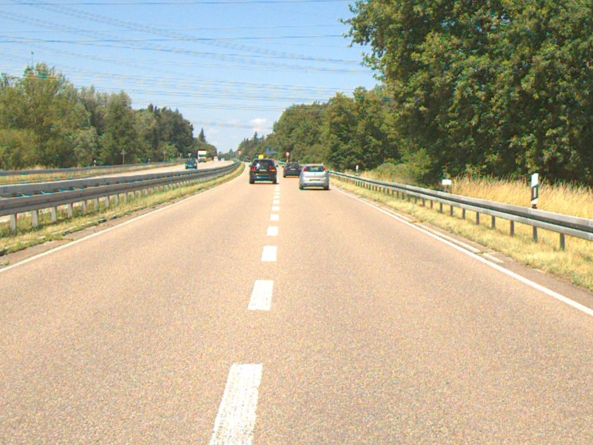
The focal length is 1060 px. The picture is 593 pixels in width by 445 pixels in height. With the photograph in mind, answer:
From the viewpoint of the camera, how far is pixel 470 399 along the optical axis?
23.0 ft

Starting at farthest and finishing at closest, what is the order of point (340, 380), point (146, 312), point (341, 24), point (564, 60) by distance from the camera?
point (341, 24), point (564, 60), point (146, 312), point (340, 380)

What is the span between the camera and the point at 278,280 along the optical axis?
46.8 feet

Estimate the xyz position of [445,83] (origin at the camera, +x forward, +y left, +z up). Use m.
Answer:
(40.84, -5.77, 5.15)

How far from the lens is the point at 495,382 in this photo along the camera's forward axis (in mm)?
7601

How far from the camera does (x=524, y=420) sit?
6451 mm

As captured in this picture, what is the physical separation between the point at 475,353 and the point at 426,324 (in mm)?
1564

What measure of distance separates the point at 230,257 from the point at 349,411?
11109 mm

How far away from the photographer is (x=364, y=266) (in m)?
16.1

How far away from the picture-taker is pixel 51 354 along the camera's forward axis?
867 centimetres

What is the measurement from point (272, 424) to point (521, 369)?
2.51 meters

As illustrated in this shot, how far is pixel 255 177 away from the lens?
7428 cm

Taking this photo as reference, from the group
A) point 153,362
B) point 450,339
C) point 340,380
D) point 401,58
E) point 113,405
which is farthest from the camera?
point 401,58

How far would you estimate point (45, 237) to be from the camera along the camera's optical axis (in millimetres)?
21050

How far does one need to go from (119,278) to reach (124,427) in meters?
8.18

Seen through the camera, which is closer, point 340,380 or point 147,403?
point 147,403

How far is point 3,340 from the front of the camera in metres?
9.46

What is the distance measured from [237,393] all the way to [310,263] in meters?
9.52

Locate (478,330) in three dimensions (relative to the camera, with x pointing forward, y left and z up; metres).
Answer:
(9.93, -1.71, -0.96)

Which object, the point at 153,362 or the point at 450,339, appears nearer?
the point at 153,362

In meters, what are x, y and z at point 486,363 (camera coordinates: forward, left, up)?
(8.30, -1.48, -1.05)

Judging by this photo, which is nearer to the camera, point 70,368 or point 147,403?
point 147,403

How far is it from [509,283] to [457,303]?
7.89 ft
